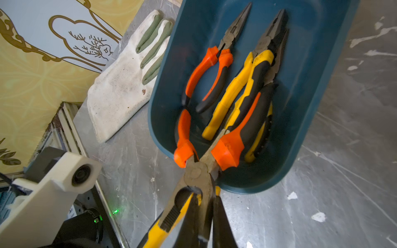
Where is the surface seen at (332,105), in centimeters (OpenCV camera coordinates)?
(14.4, -1.9, 15.4)

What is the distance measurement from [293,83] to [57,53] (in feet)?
1.487

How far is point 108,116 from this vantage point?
0.941ft

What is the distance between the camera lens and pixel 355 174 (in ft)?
0.466

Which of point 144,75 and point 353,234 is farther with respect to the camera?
point 144,75

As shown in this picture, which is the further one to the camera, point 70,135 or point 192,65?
point 70,135

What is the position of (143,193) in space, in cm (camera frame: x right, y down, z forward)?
(-10.4, 11.3, 24.5)

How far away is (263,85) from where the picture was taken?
0.161 metres

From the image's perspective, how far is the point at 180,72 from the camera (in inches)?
7.57

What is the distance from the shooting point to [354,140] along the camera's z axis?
14.5 centimetres

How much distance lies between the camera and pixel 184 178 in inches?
4.22

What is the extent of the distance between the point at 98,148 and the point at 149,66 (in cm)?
20.2

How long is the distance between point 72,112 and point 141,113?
25.9 cm

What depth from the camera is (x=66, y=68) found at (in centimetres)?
32.8

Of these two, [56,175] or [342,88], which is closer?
[56,175]

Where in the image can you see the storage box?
[300, 86]

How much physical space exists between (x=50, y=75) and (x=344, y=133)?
54.0cm

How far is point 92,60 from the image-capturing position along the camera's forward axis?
0.349m
